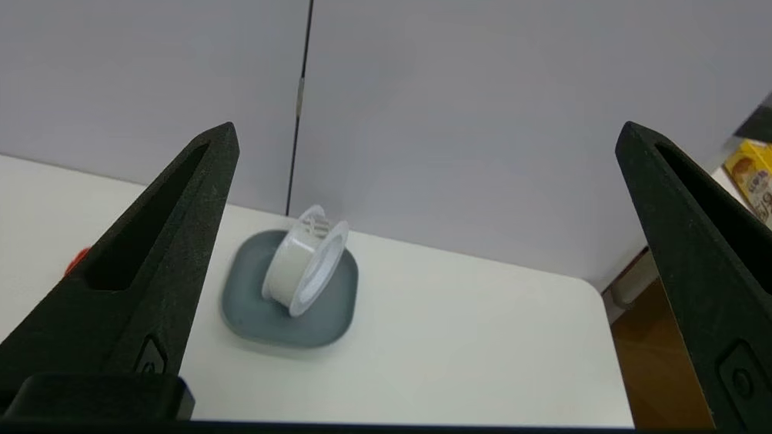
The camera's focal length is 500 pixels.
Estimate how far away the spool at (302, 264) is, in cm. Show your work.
Actual size ≈ 8.9 cm
Endpoints: (280, 303), (328, 222)
Size in the image = √((328 - 280)² + (303 - 222)²) = 94 px
Depth = focal length · actual size / size in the image = 500 · 8.9 / 94 = 47.3 cm
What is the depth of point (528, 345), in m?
0.56
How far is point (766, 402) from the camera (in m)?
0.07
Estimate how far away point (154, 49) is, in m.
0.48
